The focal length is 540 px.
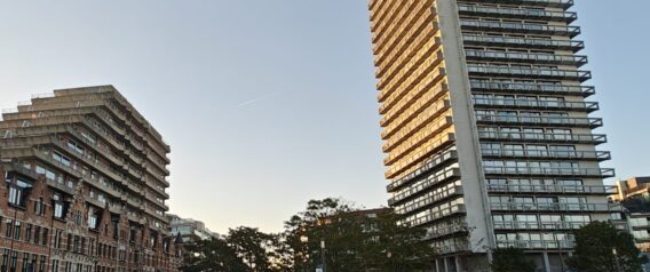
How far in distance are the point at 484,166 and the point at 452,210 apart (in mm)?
7563

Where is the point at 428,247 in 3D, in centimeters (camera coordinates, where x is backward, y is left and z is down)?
(-6103, -1087, 1211)

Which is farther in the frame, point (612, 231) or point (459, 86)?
point (459, 86)

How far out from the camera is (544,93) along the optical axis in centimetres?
8480

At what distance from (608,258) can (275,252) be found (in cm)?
3375

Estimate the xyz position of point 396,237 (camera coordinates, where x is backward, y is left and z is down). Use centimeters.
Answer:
(-5444, -669, 990)

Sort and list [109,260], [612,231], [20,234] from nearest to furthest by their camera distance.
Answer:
1. [20,234]
2. [612,231]
3. [109,260]

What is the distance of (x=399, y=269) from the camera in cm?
5559

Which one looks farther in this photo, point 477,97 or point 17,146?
point 477,97

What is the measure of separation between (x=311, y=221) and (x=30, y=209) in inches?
1137

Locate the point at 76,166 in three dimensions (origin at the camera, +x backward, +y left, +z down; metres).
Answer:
(-69.29, 34.00, 4.17)

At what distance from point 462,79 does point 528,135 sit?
1191 centimetres

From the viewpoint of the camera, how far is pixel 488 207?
7634 centimetres

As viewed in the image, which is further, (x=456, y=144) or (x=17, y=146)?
(x=456, y=144)

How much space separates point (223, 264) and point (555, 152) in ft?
164

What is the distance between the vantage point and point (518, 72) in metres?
84.7

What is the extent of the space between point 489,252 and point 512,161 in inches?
542

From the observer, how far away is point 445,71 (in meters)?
82.2

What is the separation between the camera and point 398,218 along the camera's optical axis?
184 ft

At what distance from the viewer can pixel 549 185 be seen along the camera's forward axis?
79.8 meters

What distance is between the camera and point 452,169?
260 feet

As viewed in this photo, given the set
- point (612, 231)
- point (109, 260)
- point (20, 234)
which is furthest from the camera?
point (109, 260)

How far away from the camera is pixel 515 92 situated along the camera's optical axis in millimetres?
83742
